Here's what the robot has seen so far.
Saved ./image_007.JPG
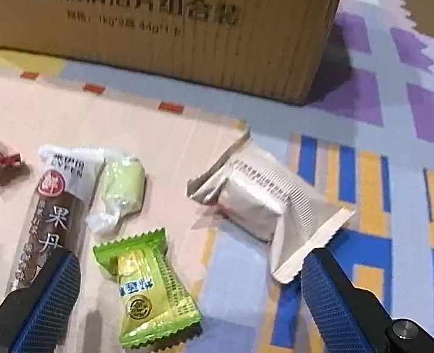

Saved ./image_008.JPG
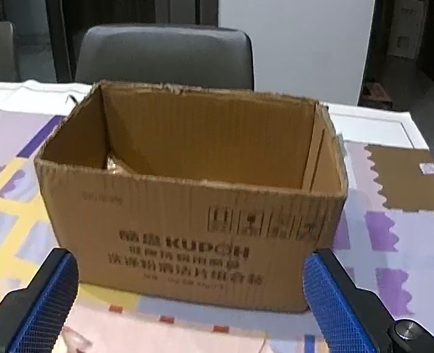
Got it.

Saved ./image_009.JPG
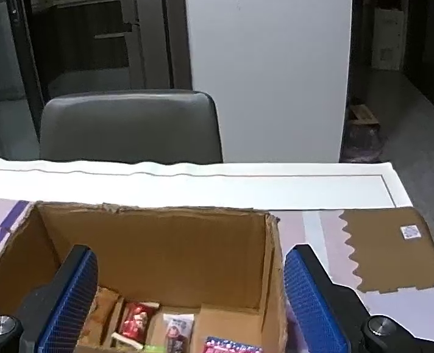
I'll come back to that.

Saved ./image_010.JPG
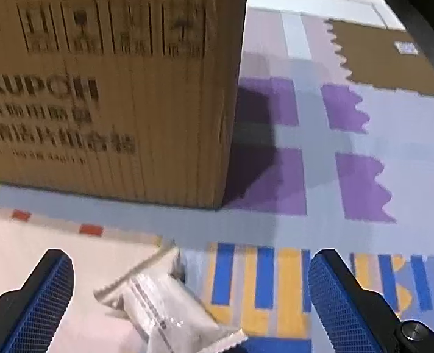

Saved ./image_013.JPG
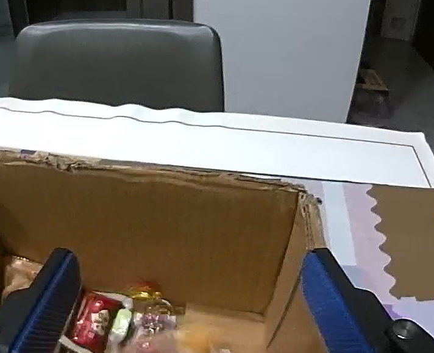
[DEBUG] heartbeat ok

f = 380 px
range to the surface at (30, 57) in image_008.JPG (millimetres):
1674
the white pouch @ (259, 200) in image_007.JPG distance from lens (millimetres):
147
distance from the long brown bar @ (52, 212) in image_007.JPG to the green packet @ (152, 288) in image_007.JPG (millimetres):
53
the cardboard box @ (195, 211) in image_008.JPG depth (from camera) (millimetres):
262
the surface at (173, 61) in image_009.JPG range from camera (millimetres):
1351
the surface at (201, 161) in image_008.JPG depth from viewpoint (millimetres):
413
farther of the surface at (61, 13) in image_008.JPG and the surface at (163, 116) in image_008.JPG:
surface at (61, 13) in image_008.JPG
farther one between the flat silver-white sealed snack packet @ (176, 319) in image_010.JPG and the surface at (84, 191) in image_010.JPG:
surface at (84, 191) in image_010.JPG
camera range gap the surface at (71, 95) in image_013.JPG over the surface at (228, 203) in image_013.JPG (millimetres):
365
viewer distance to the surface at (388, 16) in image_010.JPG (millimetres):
482
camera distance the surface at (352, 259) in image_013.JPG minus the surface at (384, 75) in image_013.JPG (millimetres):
-2037
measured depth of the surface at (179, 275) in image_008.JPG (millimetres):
314
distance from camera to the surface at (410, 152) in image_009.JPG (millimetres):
2018
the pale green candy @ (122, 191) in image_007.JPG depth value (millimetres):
165
